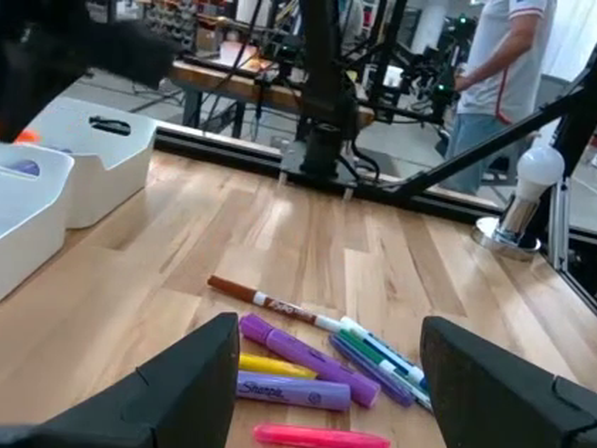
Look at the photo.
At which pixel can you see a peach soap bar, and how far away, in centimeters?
Not visible.

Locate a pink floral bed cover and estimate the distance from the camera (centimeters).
Pink floral bed cover not found.

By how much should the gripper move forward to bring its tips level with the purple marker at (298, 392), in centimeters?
16.7

